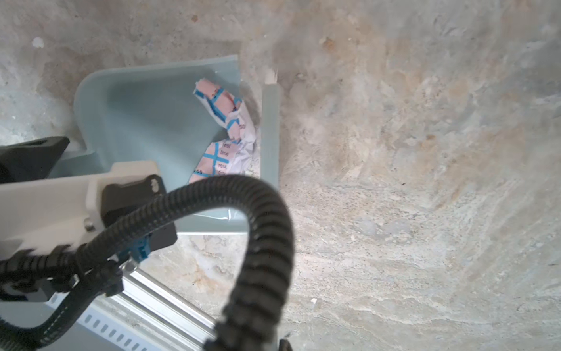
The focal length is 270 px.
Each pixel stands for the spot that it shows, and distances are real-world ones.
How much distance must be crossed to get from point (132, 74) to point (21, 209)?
4.42 inches

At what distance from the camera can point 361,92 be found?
0.193 meters

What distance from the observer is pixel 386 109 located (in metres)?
0.196

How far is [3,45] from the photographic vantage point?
0.188m

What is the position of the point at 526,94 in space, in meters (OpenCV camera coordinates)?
(0.154, -0.046, 0.190)

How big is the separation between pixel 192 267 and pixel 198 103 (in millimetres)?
152

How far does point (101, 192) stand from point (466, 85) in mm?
227

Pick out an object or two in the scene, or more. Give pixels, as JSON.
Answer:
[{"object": "brush", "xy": [270, 130]}]

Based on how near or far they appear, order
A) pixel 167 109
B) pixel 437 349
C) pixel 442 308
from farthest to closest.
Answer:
pixel 437 349, pixel 442 308, pixel 167 109

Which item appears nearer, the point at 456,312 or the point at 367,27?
the point at 367,27

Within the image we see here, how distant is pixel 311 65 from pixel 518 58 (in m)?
0.123

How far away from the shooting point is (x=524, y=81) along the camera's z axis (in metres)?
0.187

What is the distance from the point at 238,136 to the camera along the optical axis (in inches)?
7.76

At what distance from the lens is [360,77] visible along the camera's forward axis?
0.189 meters

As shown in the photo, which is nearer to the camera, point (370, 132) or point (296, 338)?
point (370, 132)

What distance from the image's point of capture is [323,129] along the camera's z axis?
203 millimetres

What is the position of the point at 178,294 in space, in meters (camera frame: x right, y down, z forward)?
(-0.113, 0.122, 0.273)

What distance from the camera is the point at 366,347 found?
28.8 centimetres
